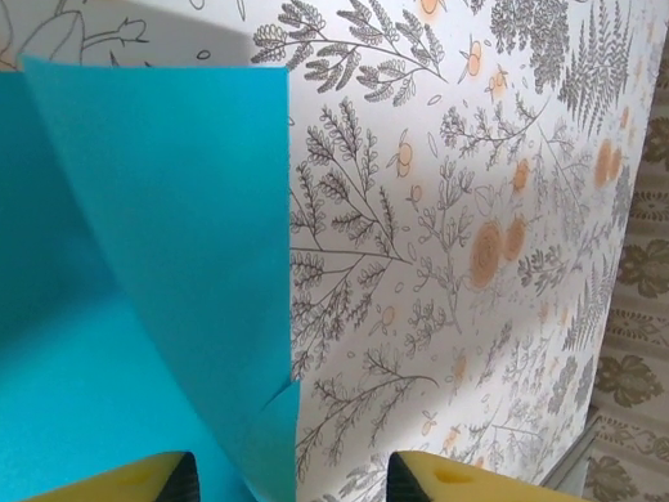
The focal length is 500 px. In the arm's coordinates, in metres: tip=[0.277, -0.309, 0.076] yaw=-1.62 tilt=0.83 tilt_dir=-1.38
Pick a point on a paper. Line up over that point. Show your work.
Paper: at (63, 393)
Going straight down, the gripper lands at: (130, 380)
Error right in the image ≈ -0.017 m
Error up in the image ≈ 0.002 m
Image right, in the arm's axes = (cos(yaw), sin(yaw)) = (cos(-1.62), sin(-1.62)) = (-0.049, -0.999)
Image up, in the arm's axes = (-sin(yaw), cos(yaw)) = (0.999, -0.049)
Move = error right × image right + error up × image up = -0.017 × (-0.049, -0.999) + 0.002 × (0.999, -0.049) = (0.003, 0.017) m
New position = tip + move = (0.277, -0.309) + (0.003, 0.017) = (0.280, -0.292) m
Length of the move = √(0.003² + 0.017²) = 0.017 m
Lined up before the move (within 0.02 m)? 0.017 < 0.02, so yes
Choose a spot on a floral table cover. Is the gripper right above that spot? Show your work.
Floral table cover: at (468, 119)
Going straight down, the gripper lands at: (130, 380)
Error right in the image ≈ 0.185 m
Error up in the image ≈ 0.071 m
Image right, in the arm's axes = (cos(yaw), sin(yaw)) = (cos(-1.62), sin(-1.62)) = (-0.049, -0.999)
Image up, in the arm's axes = (-sin(yaw), cos(yaw)) = (0.999, -0.049)
Move = error right × image right + error up × image up = 0.185 × (-0.049, -0.999) + 0.071 × (0.999, -0.049) = (0.062, -0.188) m
New position = tip + move = (0.277, -0.309) + (0.062, -0.188) = (0.339, -0.497) m
Length of the move = √(0.062² + (-0.188)²) = 0.198 m
Lined up (within 0.02 m)? 0.198 ≥ 0.02, so no
